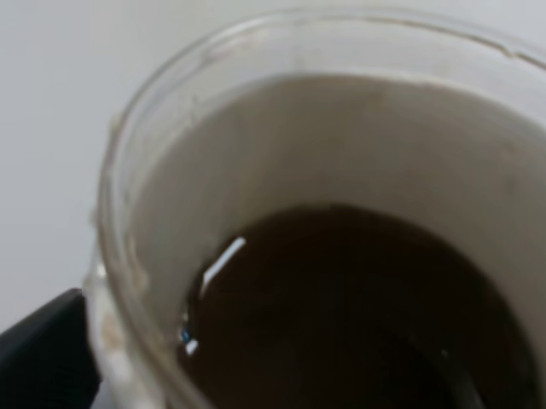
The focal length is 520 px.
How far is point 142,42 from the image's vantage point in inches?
8.89

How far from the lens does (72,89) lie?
0.20 m
